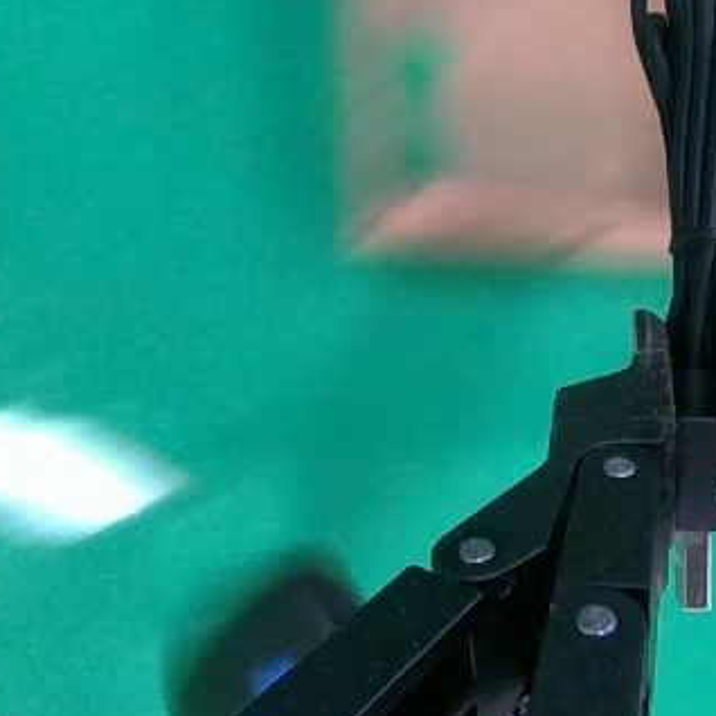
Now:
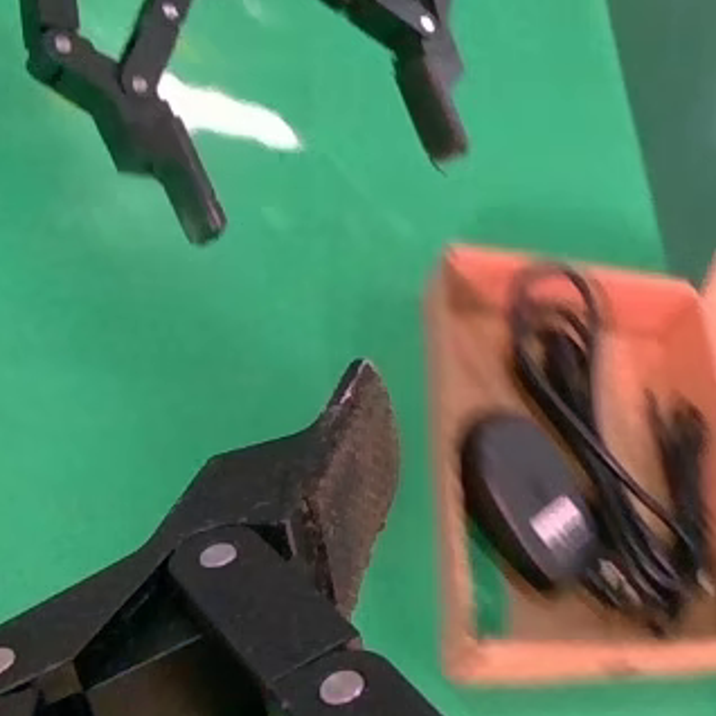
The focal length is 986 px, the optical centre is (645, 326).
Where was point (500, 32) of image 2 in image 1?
out of view
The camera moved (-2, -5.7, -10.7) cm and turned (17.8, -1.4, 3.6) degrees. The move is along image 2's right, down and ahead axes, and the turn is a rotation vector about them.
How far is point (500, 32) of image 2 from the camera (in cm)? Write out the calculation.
Match in image 1: out of view, so can't triangulate
Depth by eye ≈ 81.5 cm
